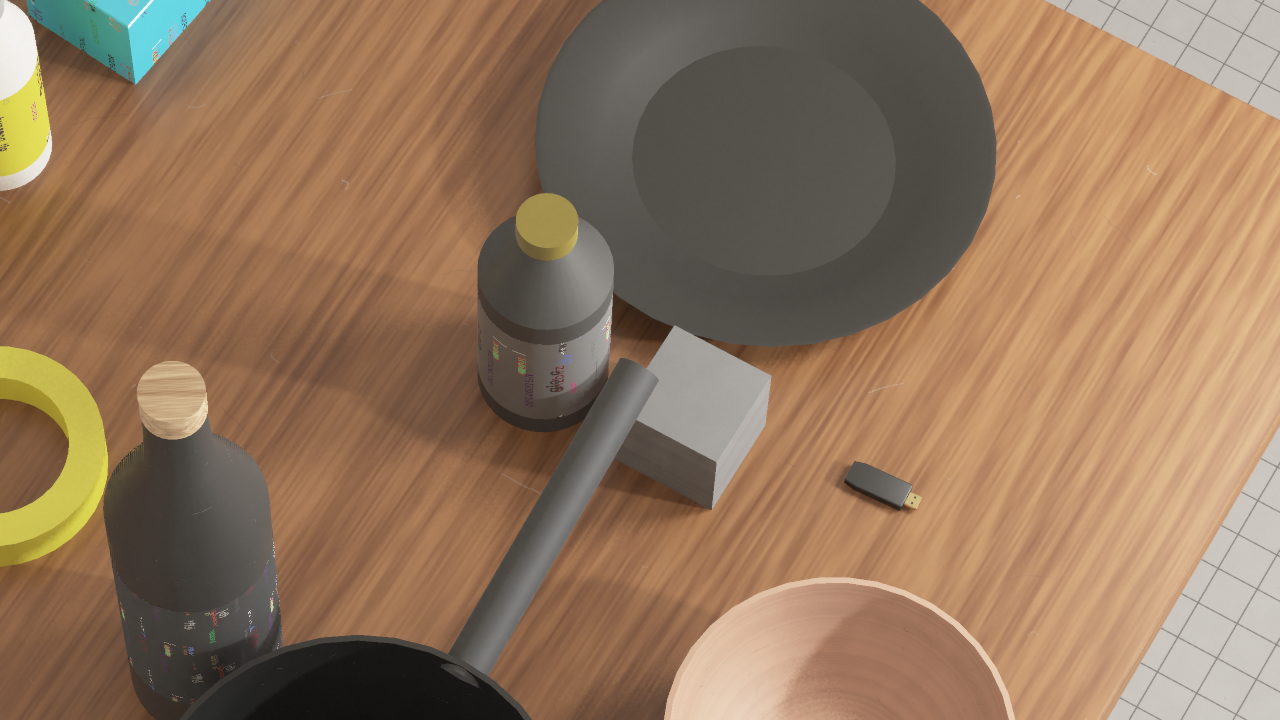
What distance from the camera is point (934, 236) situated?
2.378m

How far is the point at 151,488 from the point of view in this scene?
2061mm

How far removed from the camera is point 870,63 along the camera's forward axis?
2.433 metres

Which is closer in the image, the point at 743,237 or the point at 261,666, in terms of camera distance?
the point at 261,666

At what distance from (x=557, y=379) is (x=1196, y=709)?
113.4cm

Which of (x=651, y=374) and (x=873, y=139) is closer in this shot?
(x=651, y=374)

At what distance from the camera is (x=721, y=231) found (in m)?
2.389

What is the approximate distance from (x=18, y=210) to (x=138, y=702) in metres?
0.285

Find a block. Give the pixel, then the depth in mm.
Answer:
[697,418], 2282 mm

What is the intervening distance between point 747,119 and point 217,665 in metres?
0.443

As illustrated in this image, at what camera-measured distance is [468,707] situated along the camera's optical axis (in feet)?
7.176

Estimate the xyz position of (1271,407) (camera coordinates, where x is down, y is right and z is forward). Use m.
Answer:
(0.024, 0.323, 2.357)

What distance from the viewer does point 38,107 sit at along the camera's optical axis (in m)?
2.350

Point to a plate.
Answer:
(770, 159)

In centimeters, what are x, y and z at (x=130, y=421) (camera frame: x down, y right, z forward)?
(3.1, -25.8, 233.3)

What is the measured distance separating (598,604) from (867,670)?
5.47 inches

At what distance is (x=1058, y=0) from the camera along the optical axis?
3.571 metres

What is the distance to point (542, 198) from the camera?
2214 millimetres
